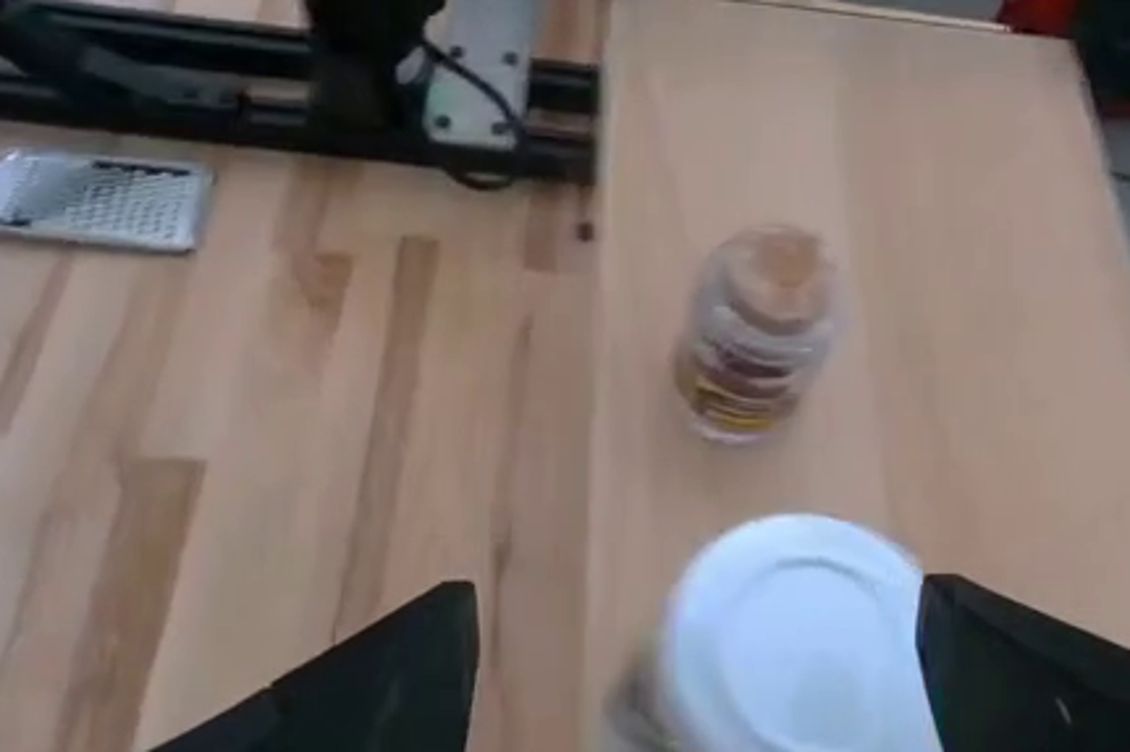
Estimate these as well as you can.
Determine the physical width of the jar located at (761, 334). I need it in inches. 1.5
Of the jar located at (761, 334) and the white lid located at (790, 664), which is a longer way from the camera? jar
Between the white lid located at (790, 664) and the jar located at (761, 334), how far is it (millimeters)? 112
